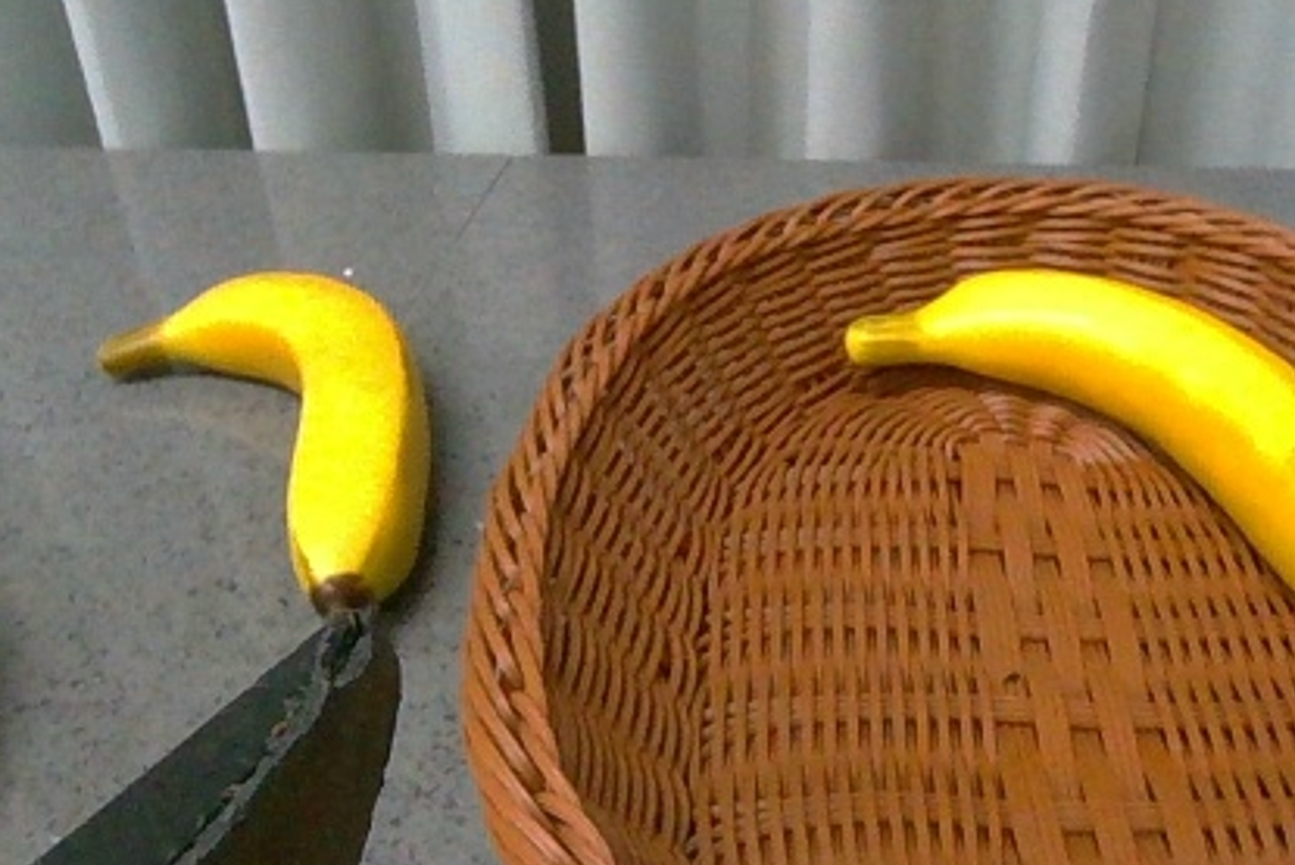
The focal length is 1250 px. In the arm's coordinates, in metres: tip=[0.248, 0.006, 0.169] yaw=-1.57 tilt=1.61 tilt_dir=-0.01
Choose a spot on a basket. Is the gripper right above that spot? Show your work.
Basket: at (915, 747)
Spot straight below the gripper: below the picture
Gap right in the picture: about 0.024 m
Gap up in the picture: about 0.130 m
Picture right, in the arm's axes = (cos(yaw), sin(yaw)) = (cos(-1.57), sin(-1.57)) = (0.001, -1.000)
Picture up, in the arm's axes = (-sin(yaw), cos(yaw)) = (1.000, 0.001)
Move = gap right * picture right + gap up * picture up = 0.024 * (0.001, -1.000) + 0.130 * (1.000, 0.001) = (0.130, -0.024) m
Goal = tip + move = (0.248, 0.006) + (0.130, -0.024) = (0.378, -0.018) m
Distance to move = sqrt(0.130^2 + (-0.024)^2) = 0.132 m
Lined up (within 0.02 m)? 0.132 >= 0.02, so no
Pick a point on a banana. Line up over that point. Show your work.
Banana: at (304, 332)
Spot straight below the gripper: below the picture
Gap right in the picture: about -0.159 m
Gap up in the picture: about 0.281 m
Picture right, in the arm's axes = (cos(yaw), sin(yaw)) = (cos(-1.57), sin(-1.57)) = (0.001, -1.000)
Picture up, in the arm's axes = (-sin(yaw), cos(yaw)) = (1.000, 0.001)
Move = gap right * picture right + gap up * picture up = -0.159 * (0.001, -1.000) + 0.281 * (1.000, 0.001) = (0.281, 0.159) m
Goal = tip + move = (0.248, 0.006) + (0.281, 0.159) = (0.529, 0.165) m
Distance to move = sqrt(0.281^2 + 0.159^2) = 0.323 m
Already lined up (within 0.02 m)? 0.323 >= 0.02, so no
